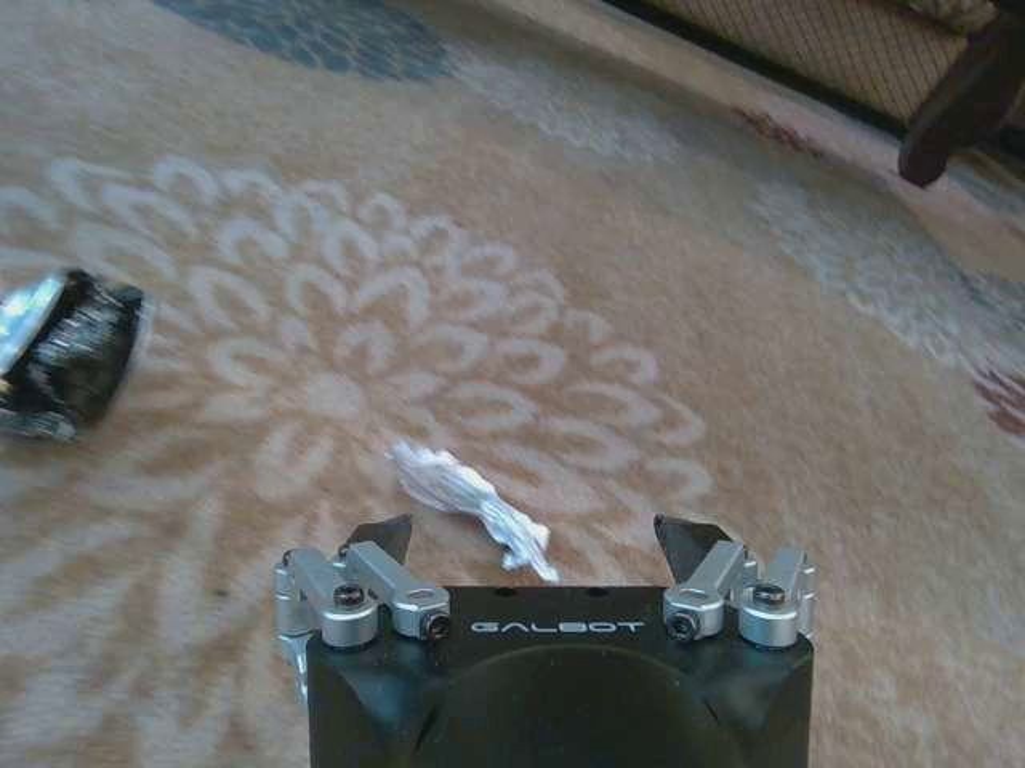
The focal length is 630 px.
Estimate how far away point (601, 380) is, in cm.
39.6
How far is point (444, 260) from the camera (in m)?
0.435
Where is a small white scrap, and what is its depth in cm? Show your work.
Location: (442, 484)
Edges: (394, 445), (556, 570)
Apparent size = sqrt((556 - 394)**2 + (570 - 445)**2) = 205 px
True size ~ 8.9 cm
Distance from the camera = focal length * true size / apparent size = 630 * 8.9 / 205 = 27.4 cm
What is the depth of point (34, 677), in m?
0.185
